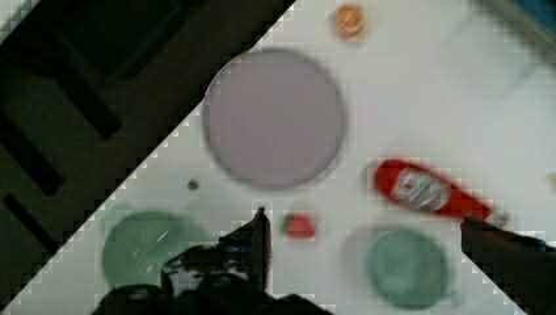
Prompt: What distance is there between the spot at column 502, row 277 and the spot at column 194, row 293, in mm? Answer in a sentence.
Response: The direct distance between the spot at column 502, row 277 and the spot at column 194, row 293 works out to 106 millimetres.

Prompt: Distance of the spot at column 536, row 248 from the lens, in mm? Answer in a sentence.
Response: Along the camera's viewing axis, the spot at column 536, row 248 is 127 millimetres out.

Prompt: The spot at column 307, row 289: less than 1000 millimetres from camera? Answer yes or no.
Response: yes

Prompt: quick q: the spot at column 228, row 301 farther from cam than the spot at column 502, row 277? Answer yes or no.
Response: no

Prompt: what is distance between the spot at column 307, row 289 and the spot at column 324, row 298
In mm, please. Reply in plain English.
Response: Straight-line distance, the spot at column 307, row 289 to the spot at column 324, row 298: 32 millimetres.

